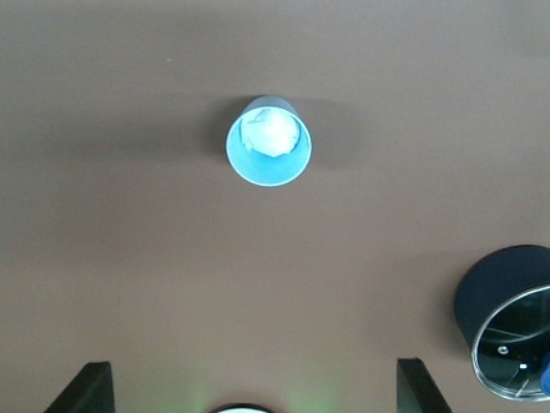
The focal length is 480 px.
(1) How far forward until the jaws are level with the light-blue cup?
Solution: 13.3 in.
